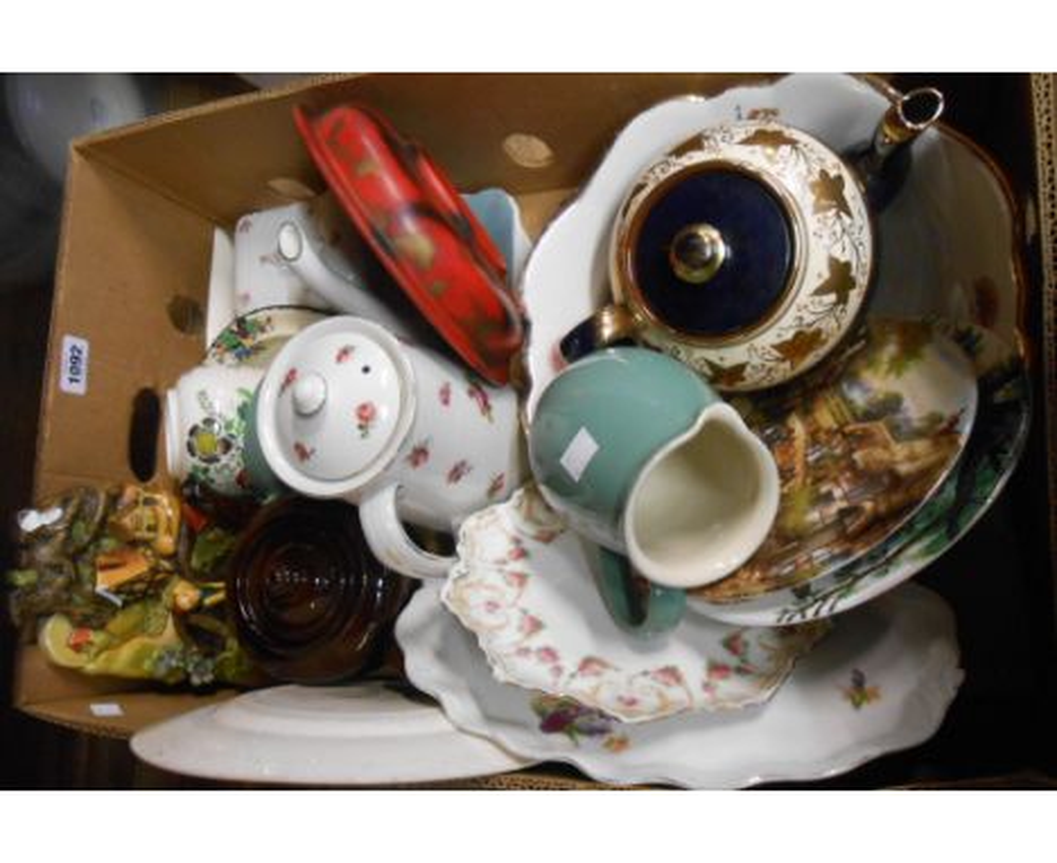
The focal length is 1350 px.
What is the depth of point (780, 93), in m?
0.776
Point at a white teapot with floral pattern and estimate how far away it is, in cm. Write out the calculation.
Pixel: (387, 434)
Edge pixels: (269, 369), (504, 498)
Apparent span = √((504 - 269)² + (498 - 369)²) = 268 px
Physical span ≈ 14.9 cm
Depth = focal length × physical span / apparent span = 1350 × 14.9 / 268 = 75.1 cm
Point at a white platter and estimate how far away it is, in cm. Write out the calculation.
Pixel: (732, 748)
Edge pixels: (416, 685), (954, 694)
Apparent span = √((954 - 416)² + (694 - 685)²) = 538 px
Physical span ≈ 31.1 cm
Depth = focal length × physical span / apparent span = 1350 × 31.1 / 538 = 78.0 cm
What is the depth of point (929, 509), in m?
0.702
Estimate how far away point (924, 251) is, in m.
0.781
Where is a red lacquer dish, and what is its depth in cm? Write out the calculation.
Pixel: (418, 233)
Edge pixels: (328, 111), (509, 378)
Apparent span = √((509 - 328)² + (378 - 111)²) = 323 px
Physical span ≈ 18.3 cm
Depth = focal length × physical span / apparent span = 1350 × 18.3 / 323 = 76.5 cm
